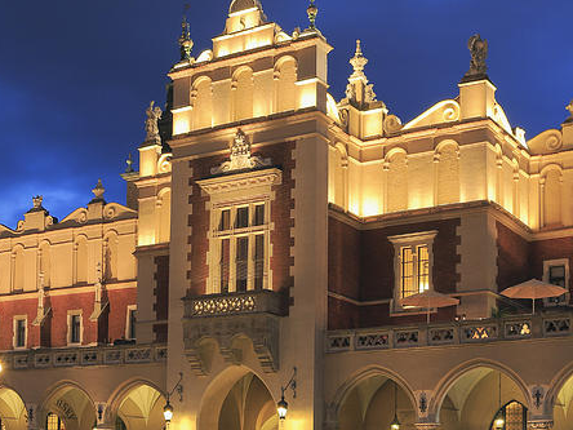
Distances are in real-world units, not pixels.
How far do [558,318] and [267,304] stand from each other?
1085cm

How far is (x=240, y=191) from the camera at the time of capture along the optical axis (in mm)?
48786

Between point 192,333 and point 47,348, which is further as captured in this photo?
point 47,348

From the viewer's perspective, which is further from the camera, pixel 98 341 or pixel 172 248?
pixel 98 341

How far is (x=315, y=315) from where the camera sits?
45635 millimetres

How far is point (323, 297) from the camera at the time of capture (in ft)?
152

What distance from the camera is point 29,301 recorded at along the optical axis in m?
63.0

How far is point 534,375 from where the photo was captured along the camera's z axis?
41.0 metres

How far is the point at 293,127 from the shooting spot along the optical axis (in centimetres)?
4778

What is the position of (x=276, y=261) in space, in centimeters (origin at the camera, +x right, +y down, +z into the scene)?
(-37, 176, 4717)

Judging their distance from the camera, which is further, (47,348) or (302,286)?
(47,348)

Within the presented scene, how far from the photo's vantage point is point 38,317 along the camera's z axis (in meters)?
62.0

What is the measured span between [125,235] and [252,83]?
13.8 metres

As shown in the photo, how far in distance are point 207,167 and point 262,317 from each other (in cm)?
768

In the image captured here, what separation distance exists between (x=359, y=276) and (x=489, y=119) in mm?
8031

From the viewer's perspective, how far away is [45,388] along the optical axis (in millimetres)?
53121

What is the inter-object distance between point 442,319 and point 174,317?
10.5 m

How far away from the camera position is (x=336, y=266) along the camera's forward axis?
4749 cm

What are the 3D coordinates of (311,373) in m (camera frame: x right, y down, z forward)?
(0.91, 5.77, 45.24)

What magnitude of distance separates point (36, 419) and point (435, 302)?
19036 mm

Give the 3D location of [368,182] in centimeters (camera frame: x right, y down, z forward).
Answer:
(333, -131, 5065)
